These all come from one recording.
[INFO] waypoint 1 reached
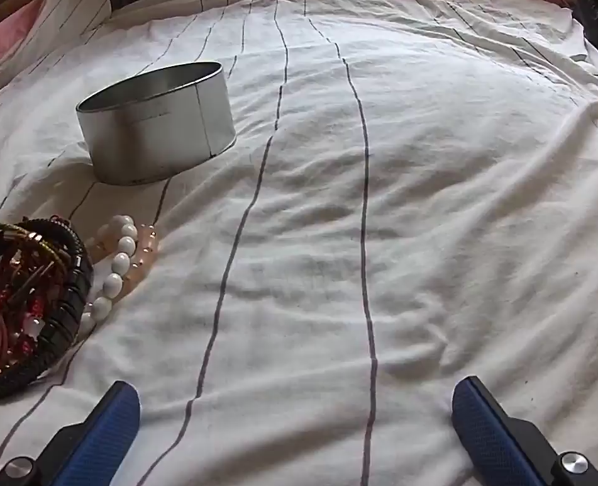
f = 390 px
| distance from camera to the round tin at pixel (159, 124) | 19.3cm. |
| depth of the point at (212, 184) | 19.5cm. |
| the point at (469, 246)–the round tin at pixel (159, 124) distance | 16.4cm. |
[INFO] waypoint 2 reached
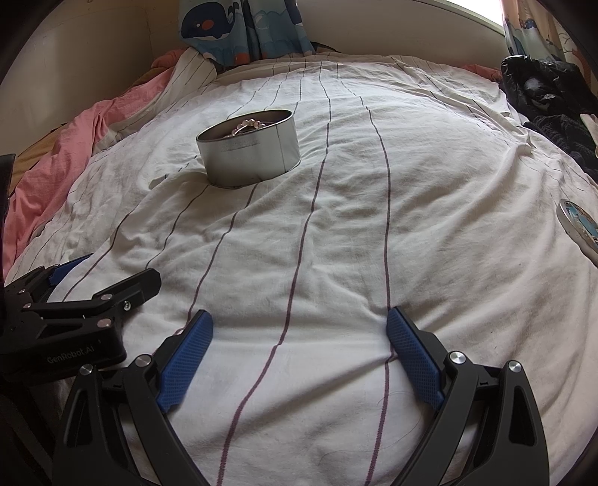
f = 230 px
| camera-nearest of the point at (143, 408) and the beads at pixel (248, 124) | The point at (143, 408). |
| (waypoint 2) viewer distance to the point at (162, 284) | 13.0cm. |
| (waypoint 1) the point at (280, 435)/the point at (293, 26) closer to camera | The point at (280, 435). |
